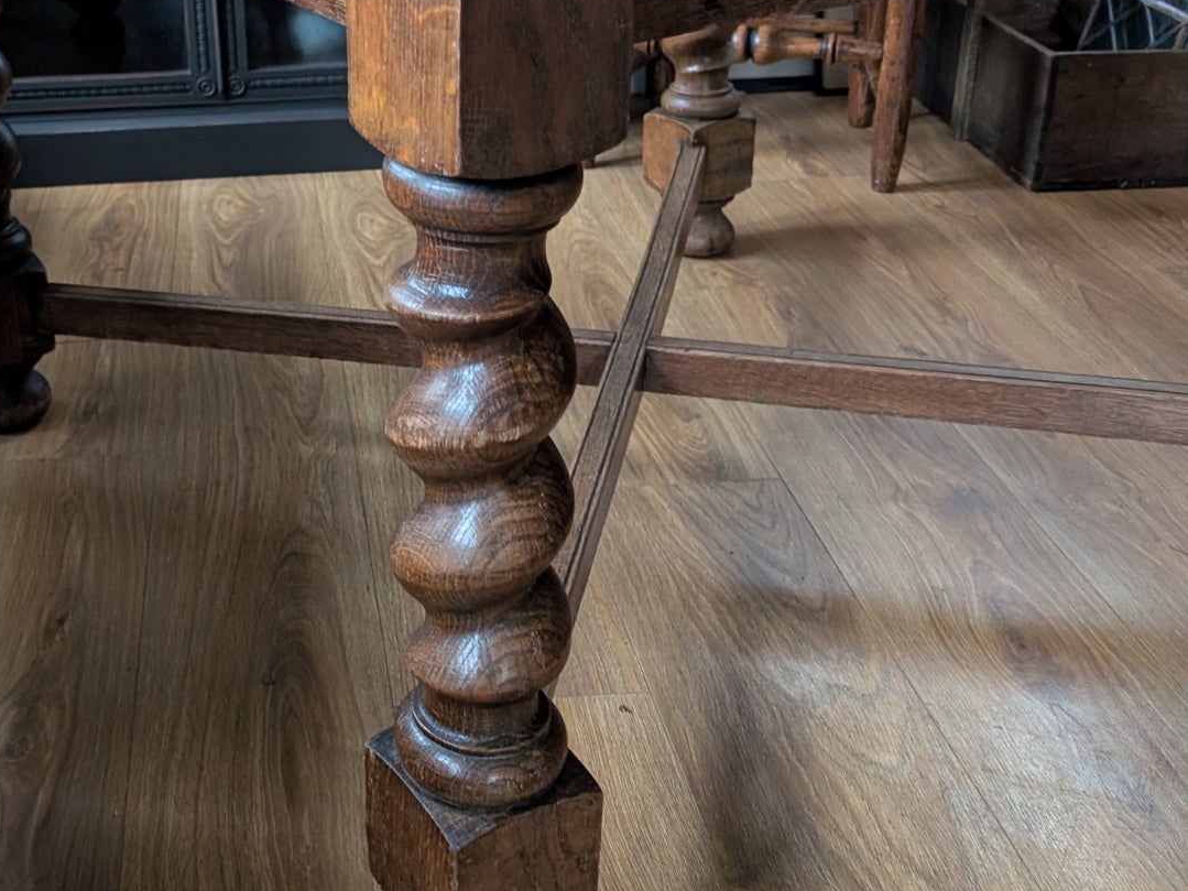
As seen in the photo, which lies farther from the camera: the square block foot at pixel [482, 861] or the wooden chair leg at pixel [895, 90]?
the wooden chair leg
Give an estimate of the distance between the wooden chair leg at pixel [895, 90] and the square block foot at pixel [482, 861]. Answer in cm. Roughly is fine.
156 centimeters
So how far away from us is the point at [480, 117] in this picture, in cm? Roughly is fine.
117 centimeters
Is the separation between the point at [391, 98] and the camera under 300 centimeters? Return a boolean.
true
